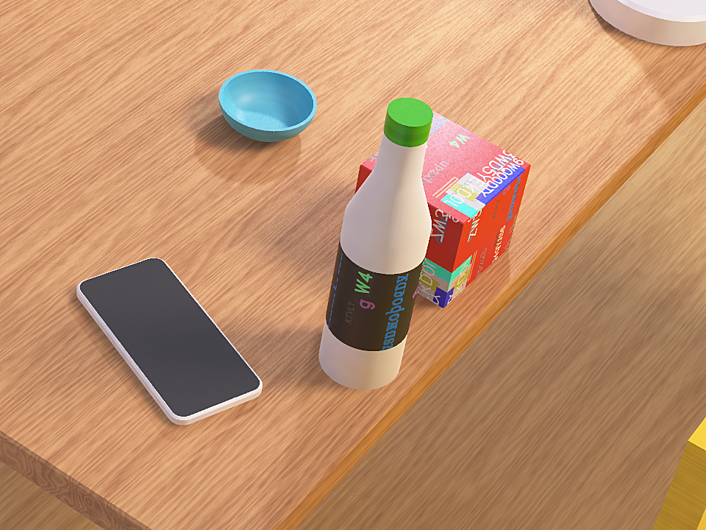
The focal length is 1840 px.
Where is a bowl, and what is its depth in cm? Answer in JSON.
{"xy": [267, 104], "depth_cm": 154.0}
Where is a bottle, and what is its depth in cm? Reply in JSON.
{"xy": [380, 257], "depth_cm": 123.5}
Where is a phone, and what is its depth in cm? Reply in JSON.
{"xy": [169, 341], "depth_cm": 132.0}
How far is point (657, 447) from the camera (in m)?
2.419
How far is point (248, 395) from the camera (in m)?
1.294
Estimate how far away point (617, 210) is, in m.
2.763
